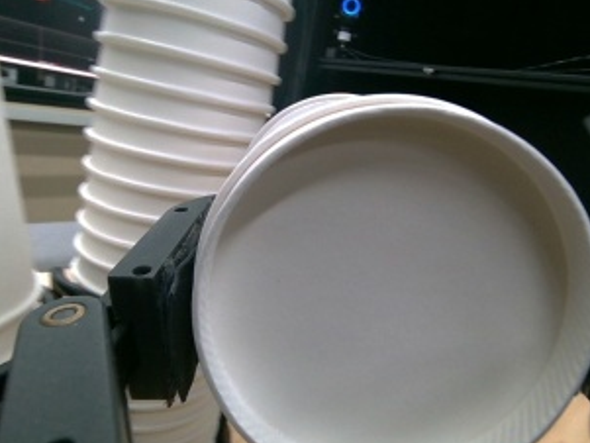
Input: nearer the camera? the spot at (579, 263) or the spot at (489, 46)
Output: The spot at (579, 263)
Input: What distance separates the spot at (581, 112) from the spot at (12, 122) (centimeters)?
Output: 160.1cm
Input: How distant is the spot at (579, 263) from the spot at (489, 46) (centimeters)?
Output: 127.5cm
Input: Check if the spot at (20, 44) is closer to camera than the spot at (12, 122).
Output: Nope
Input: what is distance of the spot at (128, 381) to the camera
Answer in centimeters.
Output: 7.6cm
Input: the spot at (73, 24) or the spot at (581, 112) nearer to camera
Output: The spot at (581, 112)
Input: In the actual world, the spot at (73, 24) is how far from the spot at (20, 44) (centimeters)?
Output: 21.6cm
